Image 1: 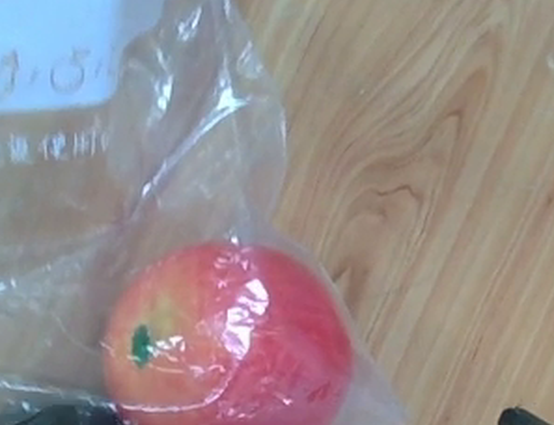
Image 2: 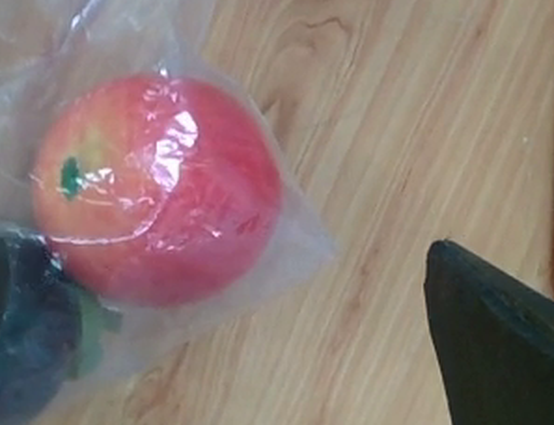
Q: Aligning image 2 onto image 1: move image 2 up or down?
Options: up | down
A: down
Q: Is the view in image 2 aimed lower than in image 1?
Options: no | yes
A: yes
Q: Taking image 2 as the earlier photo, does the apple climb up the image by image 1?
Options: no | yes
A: no
